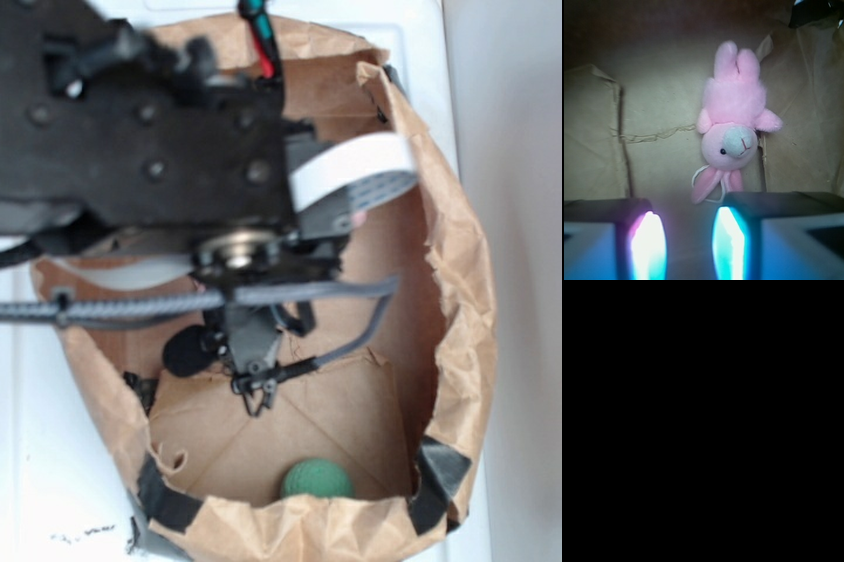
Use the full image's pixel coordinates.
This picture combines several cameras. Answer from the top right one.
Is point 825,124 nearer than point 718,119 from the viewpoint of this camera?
No

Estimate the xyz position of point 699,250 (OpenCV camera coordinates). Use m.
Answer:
(-0.003, 0.083, 0.141)

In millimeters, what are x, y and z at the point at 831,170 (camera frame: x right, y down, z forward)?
(99, 24, 155)

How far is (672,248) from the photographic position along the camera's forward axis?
139 mm

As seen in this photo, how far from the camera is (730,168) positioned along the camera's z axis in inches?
5.20

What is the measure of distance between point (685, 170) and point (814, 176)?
99 millimetres

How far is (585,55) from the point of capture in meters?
0.134

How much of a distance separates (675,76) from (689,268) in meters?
0.147

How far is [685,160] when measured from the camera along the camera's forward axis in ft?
0.477

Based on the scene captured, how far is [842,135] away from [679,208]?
0.135 metres

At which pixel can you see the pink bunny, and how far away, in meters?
(734, 119), 0.122 meters

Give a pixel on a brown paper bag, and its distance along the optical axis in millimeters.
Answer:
(659, 111), 145 millimeters

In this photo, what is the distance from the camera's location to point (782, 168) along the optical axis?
0.499 feet

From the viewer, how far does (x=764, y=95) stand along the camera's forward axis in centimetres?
12.6

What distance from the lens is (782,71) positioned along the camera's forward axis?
0.154 metres

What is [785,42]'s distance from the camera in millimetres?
152

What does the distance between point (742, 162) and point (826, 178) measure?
0.076m
